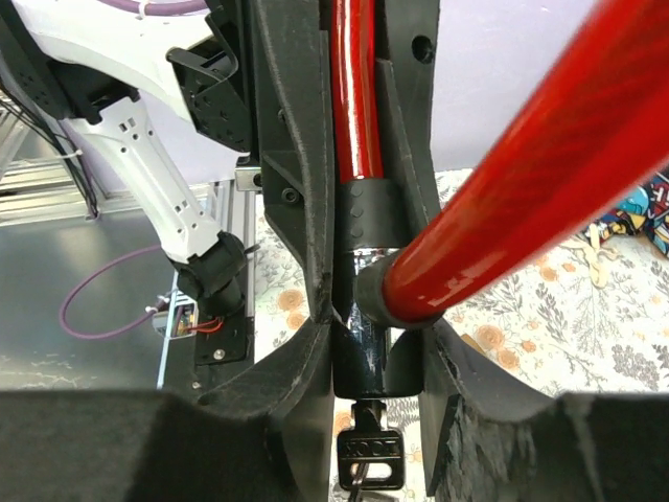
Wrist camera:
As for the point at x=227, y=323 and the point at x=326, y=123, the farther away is the point at x=227, y=323.
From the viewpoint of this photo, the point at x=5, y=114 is 115 cm away.
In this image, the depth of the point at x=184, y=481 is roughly 4 cm.
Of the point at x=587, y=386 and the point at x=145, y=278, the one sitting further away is the point at x=145, y=278.
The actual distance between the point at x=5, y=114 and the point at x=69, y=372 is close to 81 cm.
